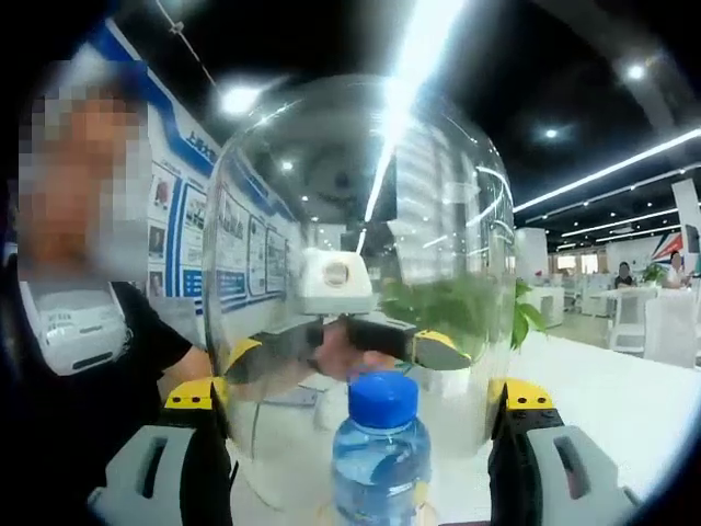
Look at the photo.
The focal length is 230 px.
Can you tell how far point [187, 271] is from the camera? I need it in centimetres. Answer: 168.5 cm
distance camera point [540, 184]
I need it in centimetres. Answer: 278.8 cm
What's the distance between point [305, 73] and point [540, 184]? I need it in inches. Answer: 147.7 in
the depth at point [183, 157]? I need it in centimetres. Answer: 142.5 cm
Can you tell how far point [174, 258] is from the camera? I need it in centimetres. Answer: 149.4 cm
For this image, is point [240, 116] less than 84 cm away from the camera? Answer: no
